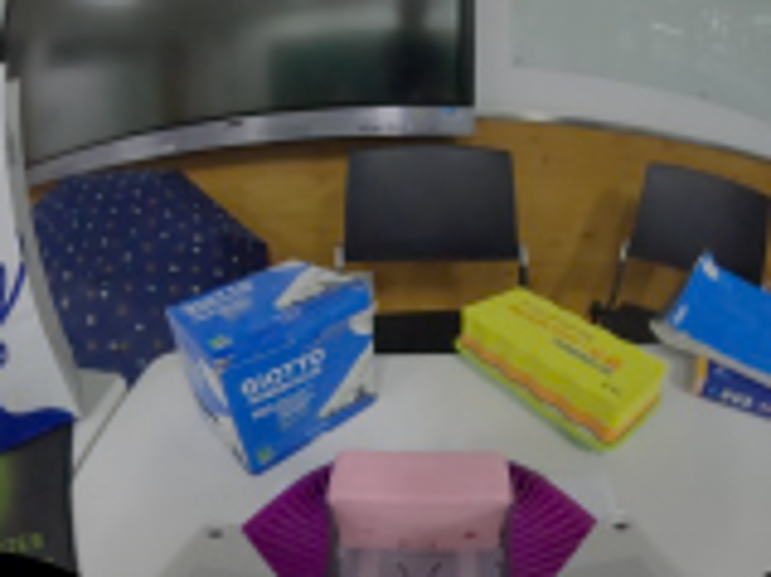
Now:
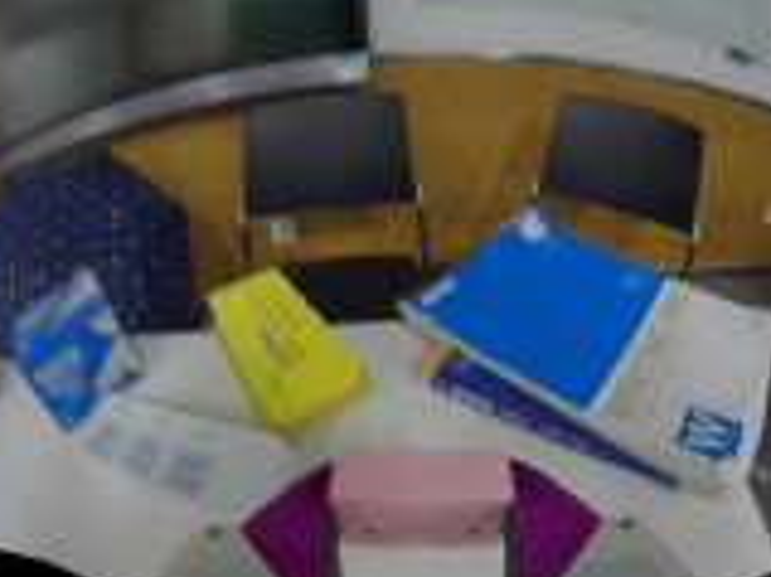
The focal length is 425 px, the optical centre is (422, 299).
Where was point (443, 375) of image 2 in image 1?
[711, 383]
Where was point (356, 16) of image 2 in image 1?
[464, 70]
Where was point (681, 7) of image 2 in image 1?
[737, 80]
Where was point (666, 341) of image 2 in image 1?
out of view
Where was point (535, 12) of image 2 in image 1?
[617, 82]
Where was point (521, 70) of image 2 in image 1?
[603, 138]
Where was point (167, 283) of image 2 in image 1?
hidden
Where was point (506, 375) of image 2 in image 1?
[756, 378]
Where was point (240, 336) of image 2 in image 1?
[534, 348]
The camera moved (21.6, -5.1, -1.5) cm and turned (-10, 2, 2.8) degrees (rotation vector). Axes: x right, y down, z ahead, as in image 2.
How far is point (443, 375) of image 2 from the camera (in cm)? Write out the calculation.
Match in image 1: (711, 383)
Lens distortion: too large to triangulate
Depth ≈ 31.7 cm
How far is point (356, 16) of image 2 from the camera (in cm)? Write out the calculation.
Match in image 1: (464, 70)
Lens distortion: too large to triangulate
Depth ≈ 92.3 cm
